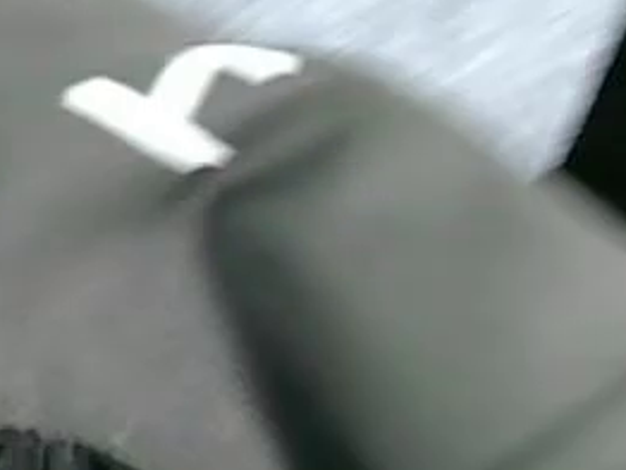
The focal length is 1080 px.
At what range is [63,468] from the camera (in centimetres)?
11.7

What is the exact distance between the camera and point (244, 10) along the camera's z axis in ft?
0.715

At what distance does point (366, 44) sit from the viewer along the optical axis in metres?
0.227

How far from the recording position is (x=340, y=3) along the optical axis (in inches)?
8.88

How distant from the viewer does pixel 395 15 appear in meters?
0.230
